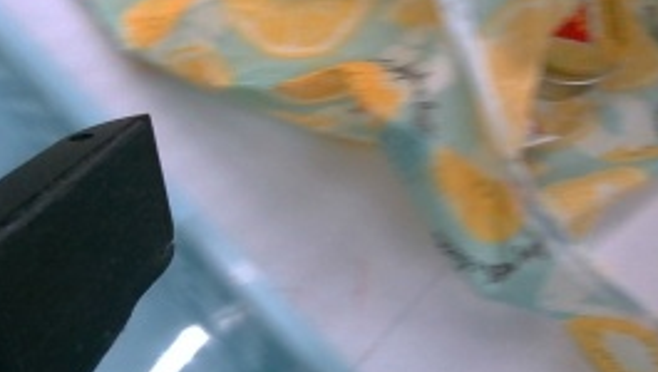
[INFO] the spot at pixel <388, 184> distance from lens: 21.5 centimetres
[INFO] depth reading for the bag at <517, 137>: 14.4 centimetres
